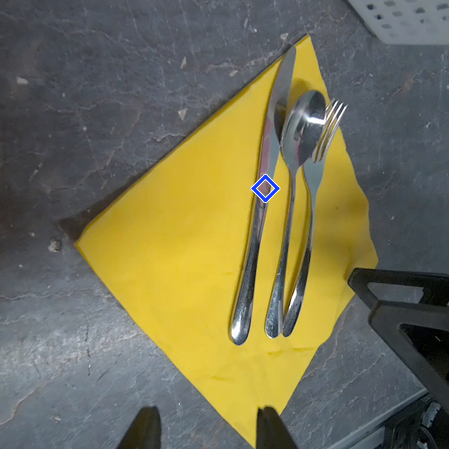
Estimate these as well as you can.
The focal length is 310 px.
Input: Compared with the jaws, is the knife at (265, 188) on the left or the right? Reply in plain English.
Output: In this image, the knife at (265, 188) sits on the gripper's right.
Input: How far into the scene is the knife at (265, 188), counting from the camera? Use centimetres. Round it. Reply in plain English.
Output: Seen from the camera, the knife at (265, 188) lies at a depth of 21cm.
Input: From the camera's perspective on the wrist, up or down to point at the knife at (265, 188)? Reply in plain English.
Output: In image space, the end effector points at the knife at (265, 188) after moving up.
